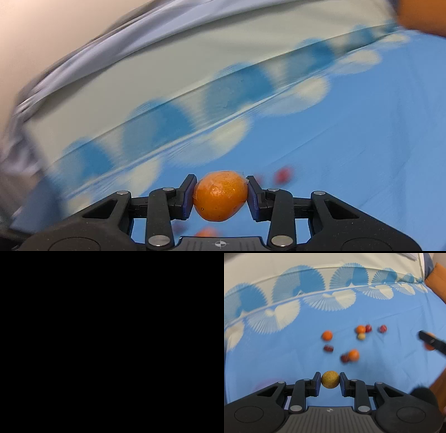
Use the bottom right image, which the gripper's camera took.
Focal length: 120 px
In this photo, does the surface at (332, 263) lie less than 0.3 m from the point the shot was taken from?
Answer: No.
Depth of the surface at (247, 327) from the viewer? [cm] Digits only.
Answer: 43.0
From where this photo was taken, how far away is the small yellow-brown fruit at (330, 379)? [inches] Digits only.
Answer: 5.1
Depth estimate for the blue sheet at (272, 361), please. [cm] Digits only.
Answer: 36.1
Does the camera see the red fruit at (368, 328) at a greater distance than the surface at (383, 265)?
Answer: No.
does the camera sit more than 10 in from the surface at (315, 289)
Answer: Yes.
